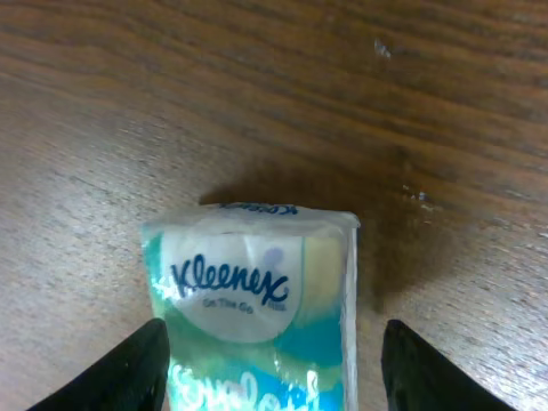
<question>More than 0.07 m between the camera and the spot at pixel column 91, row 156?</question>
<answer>Yes</answer>
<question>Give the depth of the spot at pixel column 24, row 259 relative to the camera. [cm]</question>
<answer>It's roughly 15.3 cm from the lens.</answer>
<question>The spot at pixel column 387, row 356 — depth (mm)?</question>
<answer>About 88 mm from the camera.</answer>
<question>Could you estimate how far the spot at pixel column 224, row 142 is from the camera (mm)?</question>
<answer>Estimated at 107 mm.</answer>
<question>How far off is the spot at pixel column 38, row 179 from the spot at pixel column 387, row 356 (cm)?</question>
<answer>About 13.3 cm apart.</answer>
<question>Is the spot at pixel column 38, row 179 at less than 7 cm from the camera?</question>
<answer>No</answer>
